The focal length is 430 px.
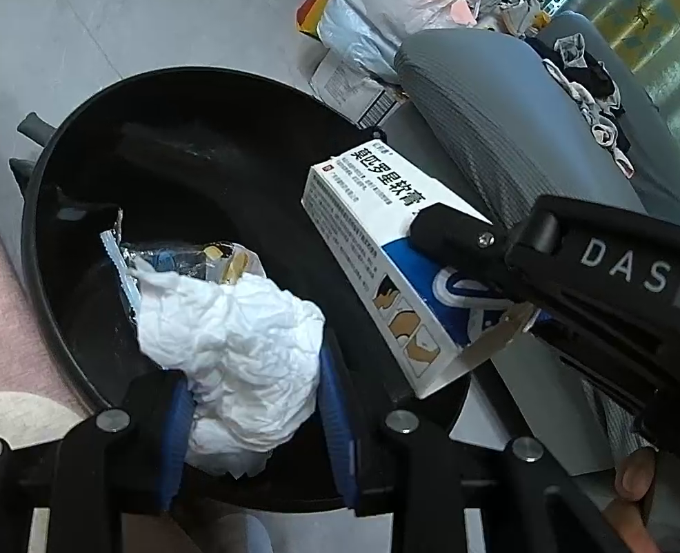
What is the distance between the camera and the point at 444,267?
14.4 cm

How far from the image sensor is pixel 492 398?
817 millimetres

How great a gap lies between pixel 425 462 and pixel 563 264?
0.052 m

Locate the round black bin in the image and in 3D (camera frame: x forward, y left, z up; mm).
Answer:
[203,123], at (220, 76, 87)

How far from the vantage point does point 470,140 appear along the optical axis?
54.1cm

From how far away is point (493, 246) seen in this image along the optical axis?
0.118 m

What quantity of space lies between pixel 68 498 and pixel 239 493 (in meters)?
0.076

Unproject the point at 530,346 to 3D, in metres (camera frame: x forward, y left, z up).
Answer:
(0.664, -0.328, -0.122)

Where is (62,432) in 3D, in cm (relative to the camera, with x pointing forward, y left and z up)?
(10.5, 8.3, -5.2)

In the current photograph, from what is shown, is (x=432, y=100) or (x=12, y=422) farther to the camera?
(x=432, y=100)

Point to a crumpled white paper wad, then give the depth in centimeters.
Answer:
(230, 352), 10.3 centimeters

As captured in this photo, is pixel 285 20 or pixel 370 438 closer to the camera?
pixel 370 438

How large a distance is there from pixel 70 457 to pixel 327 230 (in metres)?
0.149

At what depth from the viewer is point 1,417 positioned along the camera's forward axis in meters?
0.094

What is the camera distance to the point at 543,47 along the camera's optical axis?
35.37 inches

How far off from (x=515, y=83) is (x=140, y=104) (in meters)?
0.642

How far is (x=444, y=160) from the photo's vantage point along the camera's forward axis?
0.625 m

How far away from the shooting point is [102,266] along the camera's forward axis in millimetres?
237

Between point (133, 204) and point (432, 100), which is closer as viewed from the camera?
point (133, 204)
